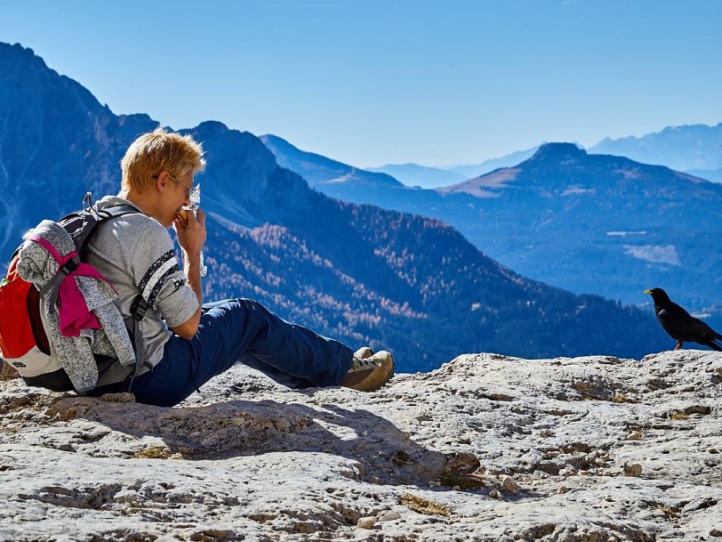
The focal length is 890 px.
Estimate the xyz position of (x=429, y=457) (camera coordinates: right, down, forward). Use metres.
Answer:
(0.59, 1.60, 7.61)

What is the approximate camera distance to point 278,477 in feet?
21.7

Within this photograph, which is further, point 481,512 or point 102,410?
point 102,410

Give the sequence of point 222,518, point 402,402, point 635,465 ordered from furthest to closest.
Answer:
point 402,402 > point 635,465 > point 222,518

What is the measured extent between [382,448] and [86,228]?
3155mm

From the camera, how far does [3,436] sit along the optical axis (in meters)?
7.51

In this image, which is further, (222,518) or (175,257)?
(175,257)

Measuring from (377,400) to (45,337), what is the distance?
11.3ft

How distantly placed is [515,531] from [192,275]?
173 inches

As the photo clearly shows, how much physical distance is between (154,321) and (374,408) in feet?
8.08

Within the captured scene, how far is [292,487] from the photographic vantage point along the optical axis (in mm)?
6294

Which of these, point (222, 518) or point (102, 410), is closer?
point (222, 518)

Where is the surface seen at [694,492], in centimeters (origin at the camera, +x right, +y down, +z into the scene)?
(254, 168, 668)

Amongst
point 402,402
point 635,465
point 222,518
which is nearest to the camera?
point 222,518

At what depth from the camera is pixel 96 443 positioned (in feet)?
24.4

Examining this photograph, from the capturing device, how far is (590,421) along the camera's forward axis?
8891 millimetres

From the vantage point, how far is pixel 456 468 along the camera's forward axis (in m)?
7.50

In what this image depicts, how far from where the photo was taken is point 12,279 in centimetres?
753

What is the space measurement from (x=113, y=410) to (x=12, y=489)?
2.38 m

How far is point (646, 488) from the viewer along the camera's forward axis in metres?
6.82

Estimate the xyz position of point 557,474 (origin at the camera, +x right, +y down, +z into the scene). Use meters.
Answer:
(1.68, 1.75, 7.57)

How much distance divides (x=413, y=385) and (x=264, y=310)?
2.11m

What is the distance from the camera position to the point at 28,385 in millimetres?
8481
